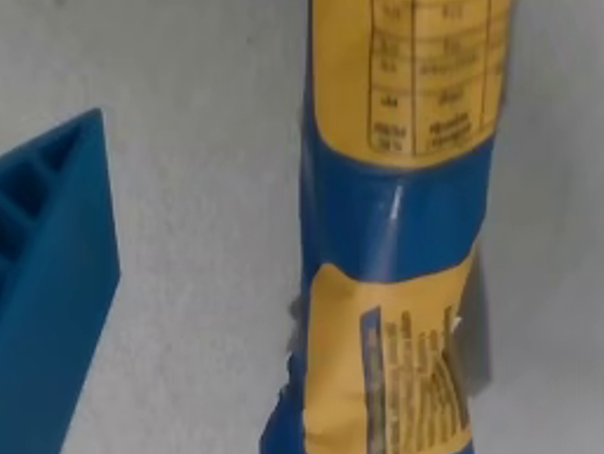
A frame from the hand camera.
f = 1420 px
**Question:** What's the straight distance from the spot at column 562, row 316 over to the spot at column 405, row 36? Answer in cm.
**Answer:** 9.0 cm

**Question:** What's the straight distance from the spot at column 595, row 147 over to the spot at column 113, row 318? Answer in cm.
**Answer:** 9.9 cm

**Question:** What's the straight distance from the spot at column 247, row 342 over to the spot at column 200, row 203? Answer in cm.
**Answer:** 3.2 cm

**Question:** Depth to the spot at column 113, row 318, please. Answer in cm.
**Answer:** 28.2 cm

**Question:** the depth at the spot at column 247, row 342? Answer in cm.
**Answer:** 28.5 cm

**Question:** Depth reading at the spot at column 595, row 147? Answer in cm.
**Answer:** 26.0 cm

